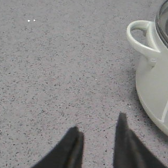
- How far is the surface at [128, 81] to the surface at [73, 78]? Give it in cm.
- 9.5 cm.
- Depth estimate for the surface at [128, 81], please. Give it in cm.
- 44.4 cm.
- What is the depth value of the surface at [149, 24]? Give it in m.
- 0.348 m.
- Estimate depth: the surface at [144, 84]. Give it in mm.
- 353 mm.
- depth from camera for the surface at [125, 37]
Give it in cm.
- 54.5 cm.
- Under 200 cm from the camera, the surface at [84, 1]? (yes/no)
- Yes.
